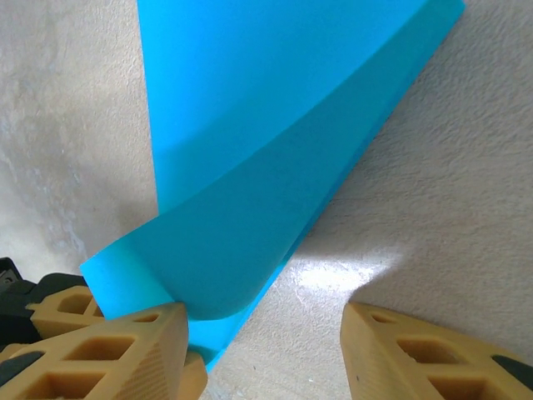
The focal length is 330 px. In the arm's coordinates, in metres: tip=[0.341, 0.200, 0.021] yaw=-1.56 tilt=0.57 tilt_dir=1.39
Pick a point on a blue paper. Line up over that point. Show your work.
Blue paper: at (271, 93)
Spot straight below the gripper: (286, 295)
Gap right in the image ~ -0.001 m
Gap up in the image ~ 0.061 m
Image right, in the arm's axes = (cos(yaw), sin(yaw)) = (cos(-1.56), sin(-1.56)) = (0.011, -1.000)
Image up, in the arm's axes = (-sin(yaw), cos(yaw)) = (1.000, 0.011)
Move = gap right * image right + gap up * image up = -0.001 * (0.011, -1.000) + 0.061 * (1.000, 0.011) = (0.061, 0.002) m
New position = tip + move = (0.341, 0.200) + (0.061, 0.002) = (0.402, 0.202) m
Length of the move = sqrt(0.061**2 + 0.002**2) = 0.061 m
Lined up already (within 0.02 m)? 0.061 >= 0.02, so no
